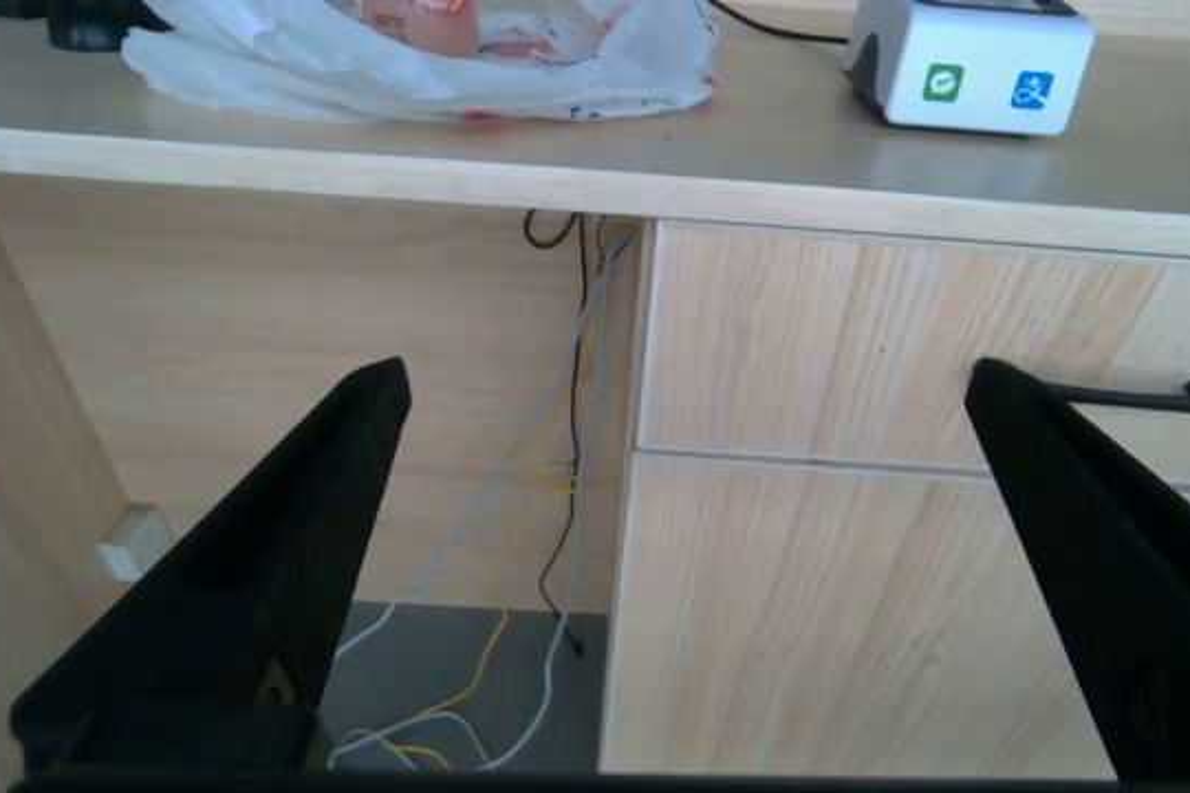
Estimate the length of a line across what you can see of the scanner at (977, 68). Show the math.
Real span ≈ 12.9 cm
Edges: (845, 68), (1087, 68)
Apparent span = 1087 - 845 = 242 px
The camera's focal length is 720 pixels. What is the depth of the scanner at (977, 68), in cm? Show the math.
Distance = focal length · real span / apparent span = 720 · 12.9 / 242 = 38.4 cm
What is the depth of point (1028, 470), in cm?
11.2
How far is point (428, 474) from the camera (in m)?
1.11
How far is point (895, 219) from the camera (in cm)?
31.4
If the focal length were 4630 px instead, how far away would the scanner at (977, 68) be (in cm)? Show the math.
Distance = focal length · real span / apparent span = 4630 · 12.9 / 242 = 246.8 cm
